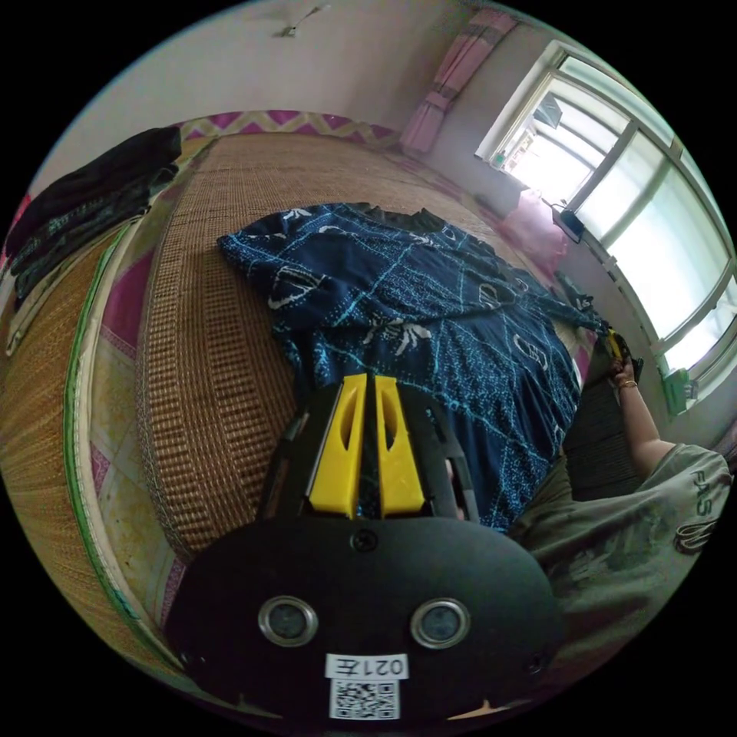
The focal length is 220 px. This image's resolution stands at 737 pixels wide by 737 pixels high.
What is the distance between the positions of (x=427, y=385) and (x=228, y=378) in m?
0.23

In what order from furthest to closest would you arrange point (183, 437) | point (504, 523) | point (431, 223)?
1. point (431, 223)
2. point (504, 523)
3. point (183, 437)

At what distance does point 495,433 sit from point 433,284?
285 mm

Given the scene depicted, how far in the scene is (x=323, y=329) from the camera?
259mm

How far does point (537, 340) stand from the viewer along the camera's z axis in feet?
1.39

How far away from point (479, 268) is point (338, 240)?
370 millimetres

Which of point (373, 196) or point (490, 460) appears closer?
point (490, 460)

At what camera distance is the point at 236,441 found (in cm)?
18.5

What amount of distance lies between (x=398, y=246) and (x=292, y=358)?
34.7 centimetres

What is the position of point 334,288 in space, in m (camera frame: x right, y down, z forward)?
(-0.045, -0.106, 0.250)

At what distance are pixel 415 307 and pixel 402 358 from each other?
98mm

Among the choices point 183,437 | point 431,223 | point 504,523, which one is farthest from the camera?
point 431,223

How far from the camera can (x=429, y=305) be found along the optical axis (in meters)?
0.34

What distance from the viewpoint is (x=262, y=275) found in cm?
23.6

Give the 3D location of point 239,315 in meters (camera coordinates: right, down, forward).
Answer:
(-0.169, -0.077, 0.242)

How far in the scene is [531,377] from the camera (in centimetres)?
34.4

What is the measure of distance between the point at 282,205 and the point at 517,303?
631 millimetres

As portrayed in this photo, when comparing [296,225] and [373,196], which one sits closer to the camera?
[296,225]

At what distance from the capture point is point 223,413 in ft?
0.63

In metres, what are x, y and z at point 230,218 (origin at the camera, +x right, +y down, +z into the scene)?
(-0.286, -0.318, 0.314)

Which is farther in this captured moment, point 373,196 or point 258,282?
point 373,196

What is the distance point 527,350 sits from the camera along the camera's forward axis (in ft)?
1.26

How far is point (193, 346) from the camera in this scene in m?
0.20
